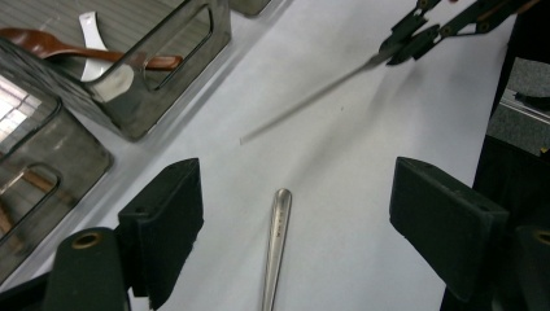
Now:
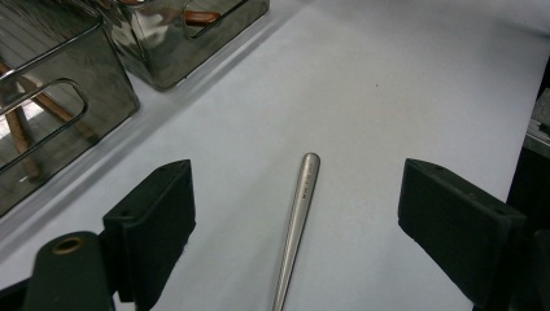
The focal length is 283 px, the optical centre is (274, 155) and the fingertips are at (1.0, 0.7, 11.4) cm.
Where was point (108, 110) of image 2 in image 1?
[83, 171]
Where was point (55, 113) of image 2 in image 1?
[36, 184]
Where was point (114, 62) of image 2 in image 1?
[81, 132]
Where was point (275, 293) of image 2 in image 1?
out of view
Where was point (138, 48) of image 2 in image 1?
[103, 112]
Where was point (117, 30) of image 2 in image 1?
[79, 104]
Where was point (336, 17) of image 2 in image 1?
[298, 39]
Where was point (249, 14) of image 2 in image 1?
[212, 47]
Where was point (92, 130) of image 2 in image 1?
[70, 194]
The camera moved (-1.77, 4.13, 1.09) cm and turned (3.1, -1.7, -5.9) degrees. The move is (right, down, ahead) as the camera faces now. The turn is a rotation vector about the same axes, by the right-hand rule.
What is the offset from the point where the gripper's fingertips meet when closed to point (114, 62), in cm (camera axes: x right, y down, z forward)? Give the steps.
Same point in image 1: (81, 132)
Lens distortion: small
Without the rotation = (81, 132) rotated by (-3.1, 1.7, 5.9) degrees = (96, 129)
Parallax in y = 129 - 62 = 67 px
Pixels from centre = 129 - 155 = -26 px
Depth = (focal length · move down - pixels from centre · move ahead) / parallax = (283 · 4.13 - (-26) · 1.09) / 67 = (1168.79 - (-28.34)) / 67 = 1197.13 / 67 = 17.9 cm
Right of the camera = (x - centre x) · depth / focal length = (114 - 274) · 17.9 / 283 = -10.1 cm
Down from the camera = (y - centre y) · depth / focal length = (62 - 155) · 17.9 / 283 = -5.9 cm
From the fingertips = (right, down, depth) - fingertips = (-10.1, -5.9, 17.9) - (1.0, 0.7, 11.4) = (-11.1, -6.6, 6.5) cm
Between the fingers? no
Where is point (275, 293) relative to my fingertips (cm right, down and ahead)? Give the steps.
Same point in image 1: out of view, so can't triangulate
Depth by eye ≈ 16.7 cm
Right of the camera = (x - centre x) · depth / focal length = (275 - 274) · 16.7 / 283 = 0.1 cm
Down from the camera = (y - centre y) · depth / focal length = (293 - 155) · 16.7 / 283 = 8.1 cm
From the fingertips = (right, down, depth) - fingertips = (0.1, 8.1, 16.7) - (1.0, 0.7, 11.4) = (-0.9, 7.4, 5.3) cm
Between the fingers? no
